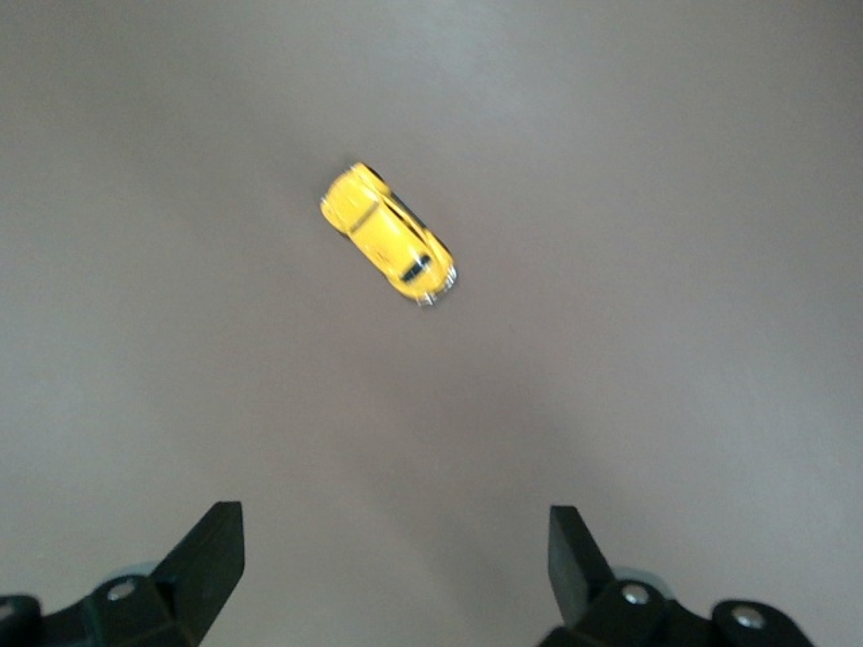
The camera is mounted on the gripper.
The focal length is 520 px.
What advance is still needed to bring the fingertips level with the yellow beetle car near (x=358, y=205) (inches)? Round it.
8 in more.
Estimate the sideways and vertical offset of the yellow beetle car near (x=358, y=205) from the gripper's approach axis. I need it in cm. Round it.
Move 4 cm left and 12 cm up.
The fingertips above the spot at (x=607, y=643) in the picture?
Yes.
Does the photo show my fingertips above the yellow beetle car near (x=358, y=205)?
No.
